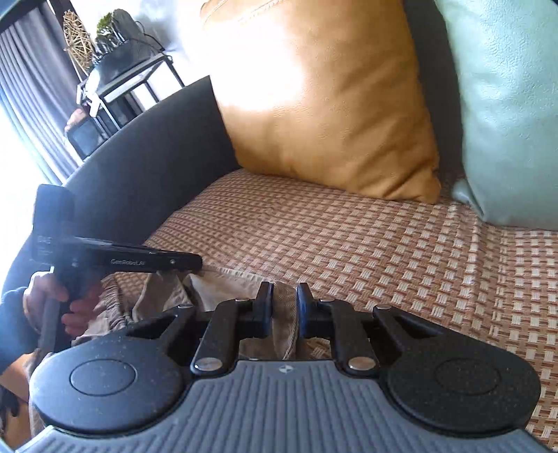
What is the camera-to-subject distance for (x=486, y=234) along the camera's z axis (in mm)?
238

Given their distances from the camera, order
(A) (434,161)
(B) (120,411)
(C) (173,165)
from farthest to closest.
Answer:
(C) (173,165)
(A) (434,161)
(B) (120,411)

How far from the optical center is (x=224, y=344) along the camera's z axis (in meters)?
0.068

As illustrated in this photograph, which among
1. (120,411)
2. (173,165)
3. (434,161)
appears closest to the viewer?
(120,411)

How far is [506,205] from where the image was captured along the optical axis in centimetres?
23.1

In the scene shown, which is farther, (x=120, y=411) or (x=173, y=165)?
(x=173, y=165)

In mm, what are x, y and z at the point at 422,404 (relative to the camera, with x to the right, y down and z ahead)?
(29, 35, 41)

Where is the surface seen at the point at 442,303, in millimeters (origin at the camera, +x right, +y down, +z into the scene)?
(148, 62, 206)

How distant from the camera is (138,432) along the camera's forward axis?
3.4cm

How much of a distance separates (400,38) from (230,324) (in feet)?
1.136

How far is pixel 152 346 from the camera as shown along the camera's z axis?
6.1cm

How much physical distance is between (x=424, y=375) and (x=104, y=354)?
0.082 m

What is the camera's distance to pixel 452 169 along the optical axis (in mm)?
317

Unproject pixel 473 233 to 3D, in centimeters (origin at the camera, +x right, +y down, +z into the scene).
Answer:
(22.1, -0.5, 24.8)

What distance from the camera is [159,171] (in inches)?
21.61

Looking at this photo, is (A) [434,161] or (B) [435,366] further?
(A) [434,161]

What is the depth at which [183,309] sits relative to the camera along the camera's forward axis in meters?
0.088

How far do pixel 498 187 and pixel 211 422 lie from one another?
353 mm

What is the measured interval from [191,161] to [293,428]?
0.632 m

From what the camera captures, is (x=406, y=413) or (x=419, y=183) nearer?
(x=406, y=413)

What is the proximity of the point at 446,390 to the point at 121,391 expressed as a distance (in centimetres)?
7.3

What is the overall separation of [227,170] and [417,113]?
0.488 meters

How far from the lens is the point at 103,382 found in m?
0.043
